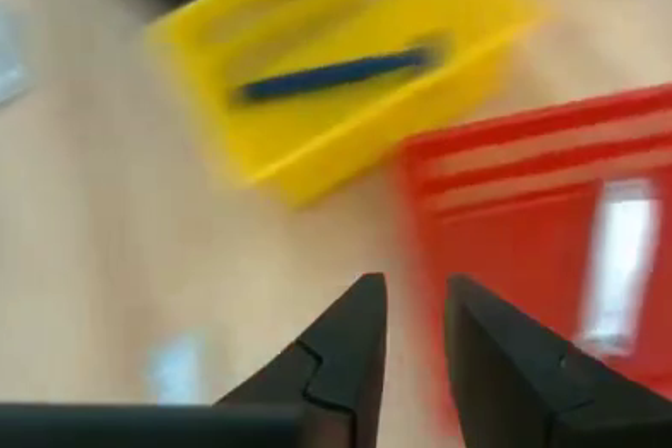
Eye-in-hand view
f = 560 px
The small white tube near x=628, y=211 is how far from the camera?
roughly 24.3 centimetres

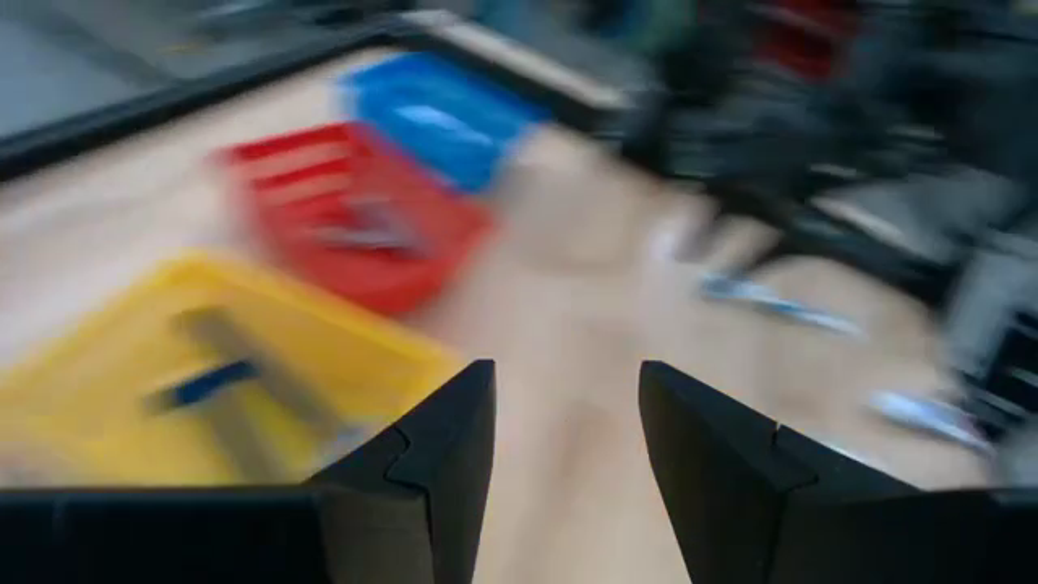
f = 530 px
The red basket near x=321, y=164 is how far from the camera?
roughly 39.8 centimetres

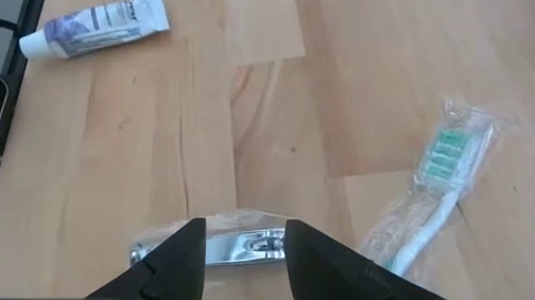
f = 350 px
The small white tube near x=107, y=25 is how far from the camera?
roughly 22.4 centimetres

